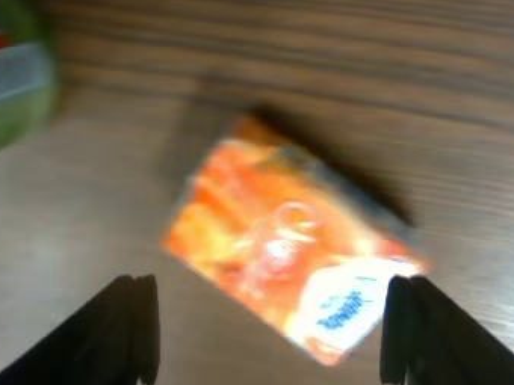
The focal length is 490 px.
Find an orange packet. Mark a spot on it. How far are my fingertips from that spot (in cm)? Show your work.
Where the fingertips would meet: at (262, 303), depth ≈ 9.5 cm
Orange packet: at (286, 236), depth ≈ 15.6 cm
Forward = object depth - fingertip depth = 15.6 - 9.5 = 6.1 cm
Right of the fingertips ≈ 0.8 cm
Down from the fingertips ≈ 0.1 cm
Straight-line distance = √(forward² + right² + down²) = √(6.1² + 0.8² + 0.1²) = 6.2 cm
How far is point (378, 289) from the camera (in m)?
0.152
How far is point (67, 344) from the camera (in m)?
0.066
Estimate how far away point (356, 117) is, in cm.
16.4
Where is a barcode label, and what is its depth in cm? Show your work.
Position in the image: (11, 71)
Edges: (1, 51), (13, 96)
Span in pixels = √((13 - 1)² + (96 - 51)²) = 47 px
True span ≈ 1.5 cm
Distance from the camera = focal length · true span / span in pixels = 490 · 1.5 / 47 = 15.6 cm
